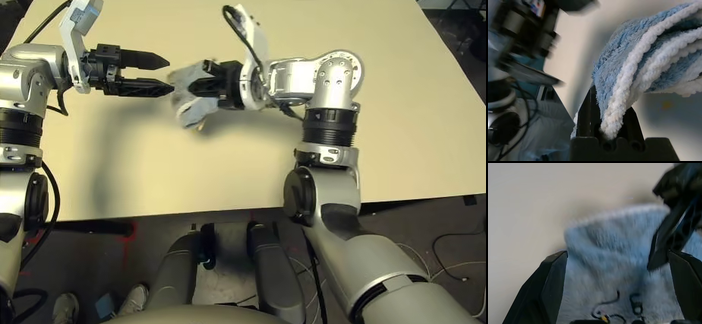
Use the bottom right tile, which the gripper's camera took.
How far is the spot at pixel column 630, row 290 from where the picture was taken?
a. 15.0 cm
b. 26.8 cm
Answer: a
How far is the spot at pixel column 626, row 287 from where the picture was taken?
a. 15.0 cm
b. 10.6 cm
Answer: a
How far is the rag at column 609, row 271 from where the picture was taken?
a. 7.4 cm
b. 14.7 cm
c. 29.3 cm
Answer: b
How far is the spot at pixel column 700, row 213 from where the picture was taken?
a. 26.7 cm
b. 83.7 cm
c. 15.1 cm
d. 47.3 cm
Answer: c
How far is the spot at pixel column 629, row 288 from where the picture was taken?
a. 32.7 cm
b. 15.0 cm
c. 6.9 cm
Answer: b
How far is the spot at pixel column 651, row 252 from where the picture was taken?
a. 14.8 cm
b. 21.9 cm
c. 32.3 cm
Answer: a
